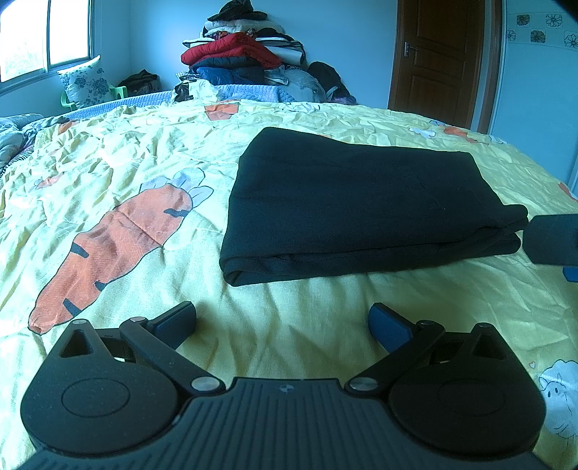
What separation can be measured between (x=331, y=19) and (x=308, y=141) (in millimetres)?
2351

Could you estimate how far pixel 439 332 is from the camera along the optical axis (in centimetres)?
8.1

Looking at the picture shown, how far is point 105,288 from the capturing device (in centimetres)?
15.3

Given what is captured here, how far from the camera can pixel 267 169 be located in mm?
223

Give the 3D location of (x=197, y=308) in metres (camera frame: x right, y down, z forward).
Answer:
(-0.053, 0.038, 0.150)

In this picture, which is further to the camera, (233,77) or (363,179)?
(233,77)

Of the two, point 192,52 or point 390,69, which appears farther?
point 390,69

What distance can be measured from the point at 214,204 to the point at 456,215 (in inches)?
8.25

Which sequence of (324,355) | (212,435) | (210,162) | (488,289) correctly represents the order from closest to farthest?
(212,435), (324,355), (488,289), (210,162)

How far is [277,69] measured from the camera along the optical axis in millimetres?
1728

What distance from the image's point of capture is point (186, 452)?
0.037 m

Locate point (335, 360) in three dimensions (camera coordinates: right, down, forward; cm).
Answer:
(2.5, 5.9, 12.6)

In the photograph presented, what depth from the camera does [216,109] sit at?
1.873ft

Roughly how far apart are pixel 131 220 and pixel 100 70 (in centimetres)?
232.4

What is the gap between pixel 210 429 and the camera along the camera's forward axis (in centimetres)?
4.4

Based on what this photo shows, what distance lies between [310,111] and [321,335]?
0.549 meters

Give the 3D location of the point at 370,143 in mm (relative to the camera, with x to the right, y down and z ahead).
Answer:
(132, -159, 391)

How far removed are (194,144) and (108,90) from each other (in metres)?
2.116

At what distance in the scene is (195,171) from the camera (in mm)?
287

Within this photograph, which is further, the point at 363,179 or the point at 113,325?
the point at 363,179

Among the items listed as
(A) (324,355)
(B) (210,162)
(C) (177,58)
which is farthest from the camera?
(C) (177,58)

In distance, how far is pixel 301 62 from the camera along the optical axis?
1787mm

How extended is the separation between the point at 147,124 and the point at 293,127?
1.038 feet
